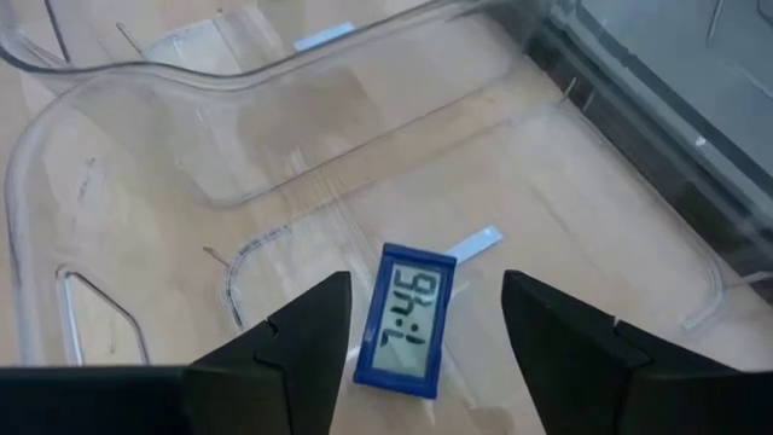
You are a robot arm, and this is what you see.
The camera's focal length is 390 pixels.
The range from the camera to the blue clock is 0.17 m.
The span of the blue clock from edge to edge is 0.03 m.
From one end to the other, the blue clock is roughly 0.06 m.
